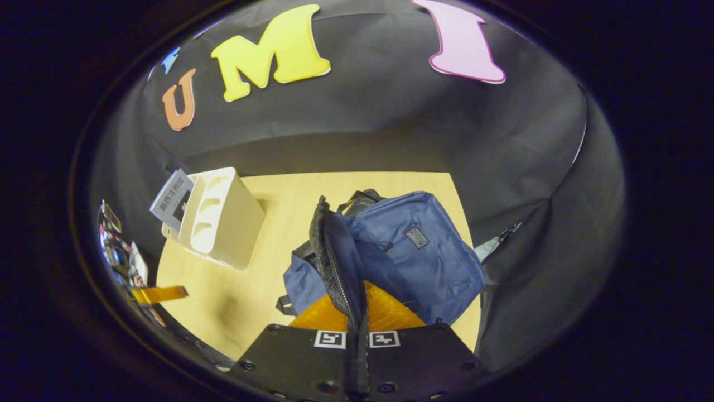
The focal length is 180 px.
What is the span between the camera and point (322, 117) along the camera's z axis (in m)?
0.389

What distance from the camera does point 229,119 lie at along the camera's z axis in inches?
15.97

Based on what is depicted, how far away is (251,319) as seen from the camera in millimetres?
348

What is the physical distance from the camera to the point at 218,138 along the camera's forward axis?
0.475 m

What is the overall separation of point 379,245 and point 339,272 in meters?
0.261

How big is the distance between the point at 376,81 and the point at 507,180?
48.6cm

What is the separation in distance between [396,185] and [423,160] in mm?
116

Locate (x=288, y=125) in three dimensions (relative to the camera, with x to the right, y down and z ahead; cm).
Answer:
(-17.5, -28.6, 42.0)

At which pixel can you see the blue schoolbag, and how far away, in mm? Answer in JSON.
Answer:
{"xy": [413, 251], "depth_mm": 349}

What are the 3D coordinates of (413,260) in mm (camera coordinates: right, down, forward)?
(121, 95, 343)

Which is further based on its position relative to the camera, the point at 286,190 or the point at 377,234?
the point at 286,190

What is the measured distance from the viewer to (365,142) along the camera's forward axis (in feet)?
1.464

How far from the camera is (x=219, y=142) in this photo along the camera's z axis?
19.25 inches

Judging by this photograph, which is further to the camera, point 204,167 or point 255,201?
point 204,167

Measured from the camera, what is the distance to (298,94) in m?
0.336

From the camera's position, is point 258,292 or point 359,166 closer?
point 258,292

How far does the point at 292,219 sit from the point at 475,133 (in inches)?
21.96

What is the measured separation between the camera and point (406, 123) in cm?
36.8
